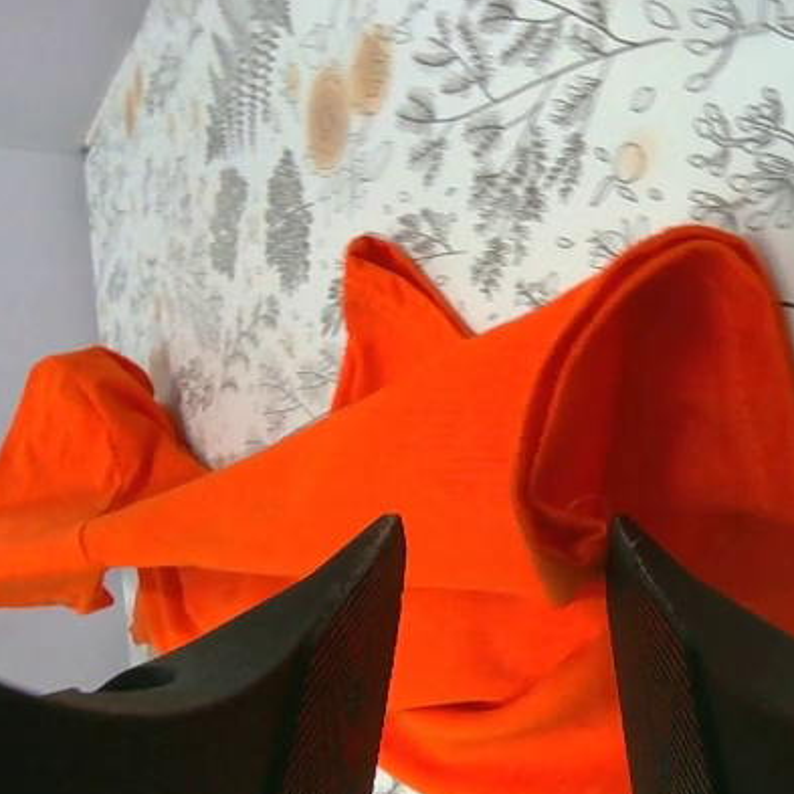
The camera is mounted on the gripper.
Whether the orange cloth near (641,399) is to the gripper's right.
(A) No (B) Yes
(B) Yes

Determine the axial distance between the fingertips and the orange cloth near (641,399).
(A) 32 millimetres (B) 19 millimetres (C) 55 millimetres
(A) 32 millimetres

